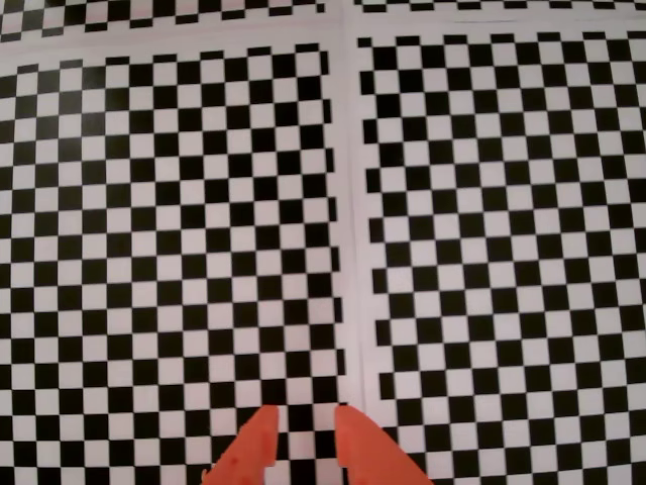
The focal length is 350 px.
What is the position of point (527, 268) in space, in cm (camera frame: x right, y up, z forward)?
(5.2, -0.5, 8.9)

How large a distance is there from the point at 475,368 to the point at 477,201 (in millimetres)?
42

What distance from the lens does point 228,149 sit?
9.2cm

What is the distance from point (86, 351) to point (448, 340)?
91 millimetres

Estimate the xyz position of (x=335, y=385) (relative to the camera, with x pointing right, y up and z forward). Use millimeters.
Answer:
(4, -34, 87)

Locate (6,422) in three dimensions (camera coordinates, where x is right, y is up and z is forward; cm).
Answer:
(-8.1, -4.5, 8.7)

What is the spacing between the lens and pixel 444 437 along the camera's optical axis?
86 millimetres

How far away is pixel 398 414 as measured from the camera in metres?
0.087

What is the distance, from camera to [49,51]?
0.309ft

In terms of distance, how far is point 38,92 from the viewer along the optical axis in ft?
0.306

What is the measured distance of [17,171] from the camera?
3.62 inches

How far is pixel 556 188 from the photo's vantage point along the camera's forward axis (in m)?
0.090

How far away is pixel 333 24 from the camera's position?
9.4 centimetres

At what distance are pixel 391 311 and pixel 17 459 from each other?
103 millimetres

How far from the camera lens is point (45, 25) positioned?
0.095 m

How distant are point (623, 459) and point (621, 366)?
0.93 inches

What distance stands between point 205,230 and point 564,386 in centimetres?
9.8

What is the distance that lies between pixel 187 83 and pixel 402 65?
0.057 meters
